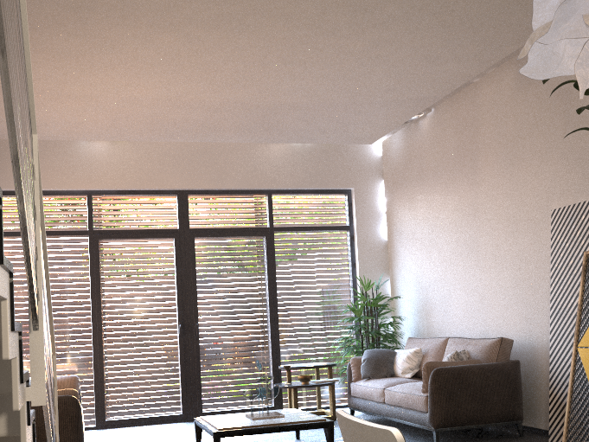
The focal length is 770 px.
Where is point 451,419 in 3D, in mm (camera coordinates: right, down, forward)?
(1382, 1737, 6614)

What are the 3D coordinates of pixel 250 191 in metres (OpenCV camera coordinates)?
(-0.57, -0.38, 10.02)

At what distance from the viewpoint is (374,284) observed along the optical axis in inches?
378

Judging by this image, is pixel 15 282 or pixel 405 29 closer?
pixel 405 29

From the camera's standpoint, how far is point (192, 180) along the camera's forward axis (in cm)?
973

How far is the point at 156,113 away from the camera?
8.15 m

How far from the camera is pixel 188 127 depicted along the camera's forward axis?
28.8 ft

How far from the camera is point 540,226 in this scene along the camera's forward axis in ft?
22.8

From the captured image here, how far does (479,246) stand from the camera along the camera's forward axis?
7985 millimetres

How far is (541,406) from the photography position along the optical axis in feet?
22.6

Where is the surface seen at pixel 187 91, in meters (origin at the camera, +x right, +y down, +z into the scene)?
(-1.03, -1.24, 7.46)

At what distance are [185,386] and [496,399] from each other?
13.7 ft

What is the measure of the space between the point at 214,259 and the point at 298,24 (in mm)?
4463

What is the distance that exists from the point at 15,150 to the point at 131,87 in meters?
5.41

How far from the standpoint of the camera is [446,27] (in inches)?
244

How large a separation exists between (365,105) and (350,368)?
9.70ft

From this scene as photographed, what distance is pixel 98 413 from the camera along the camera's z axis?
910 cm

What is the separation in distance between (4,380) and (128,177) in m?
7.24

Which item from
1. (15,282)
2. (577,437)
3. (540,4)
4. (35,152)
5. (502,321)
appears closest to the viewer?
(540,4)

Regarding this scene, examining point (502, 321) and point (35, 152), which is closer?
point (35, 152)

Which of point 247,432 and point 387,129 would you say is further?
point 387,129

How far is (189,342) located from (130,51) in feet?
14.1

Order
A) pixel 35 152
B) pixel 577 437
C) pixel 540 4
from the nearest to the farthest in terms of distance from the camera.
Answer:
pixel 540 4 → pixel 35 152 → pixel 577 437
